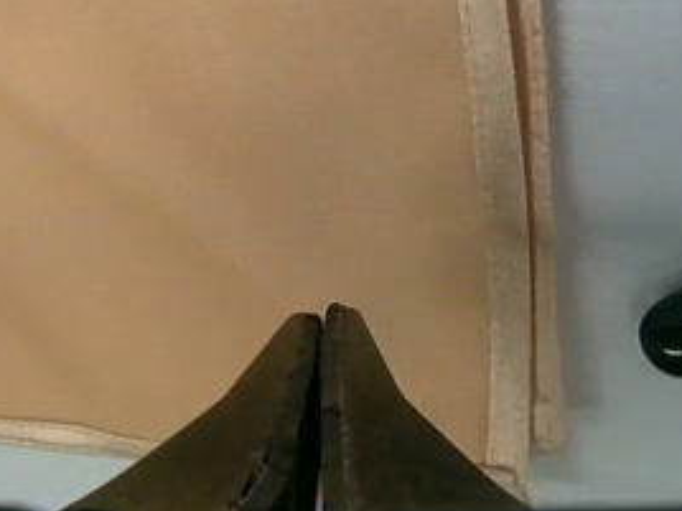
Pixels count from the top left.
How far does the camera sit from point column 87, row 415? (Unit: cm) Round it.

I'd say 24 centimeters.

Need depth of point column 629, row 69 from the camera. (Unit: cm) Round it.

Depth: 15 centimeters.

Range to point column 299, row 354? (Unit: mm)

The camera is 122 millimeters from point column 299, row 354.

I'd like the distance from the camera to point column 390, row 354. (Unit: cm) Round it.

It's roughly 19 centimeters from the lens.

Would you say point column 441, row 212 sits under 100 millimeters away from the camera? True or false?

False

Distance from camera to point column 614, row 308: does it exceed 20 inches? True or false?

False

